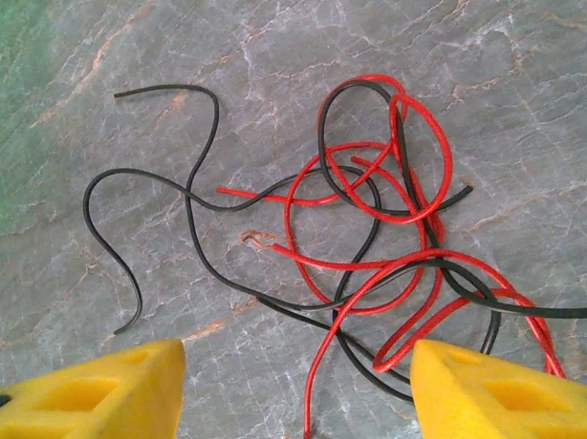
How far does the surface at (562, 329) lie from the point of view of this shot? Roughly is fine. approximately 16 centimeters
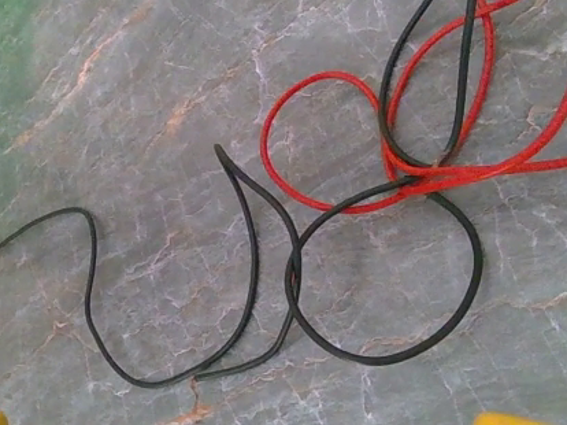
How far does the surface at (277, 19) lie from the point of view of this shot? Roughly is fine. approximately 30 centimeters
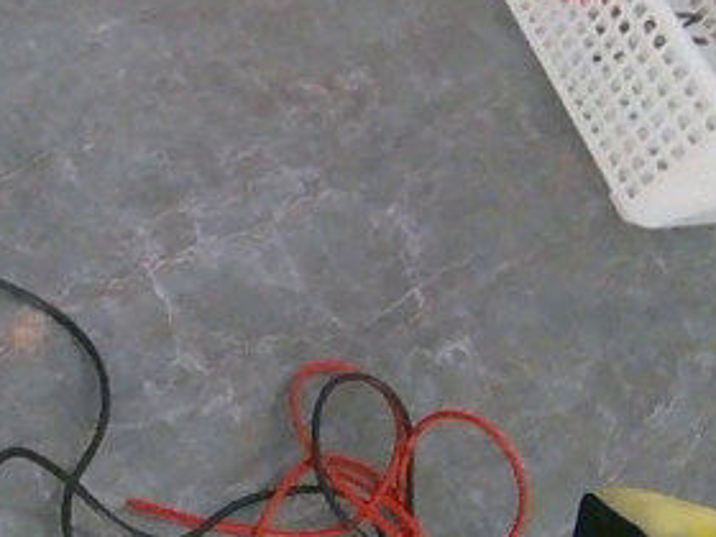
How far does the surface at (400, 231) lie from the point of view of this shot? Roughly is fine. approximately 50 centimeters
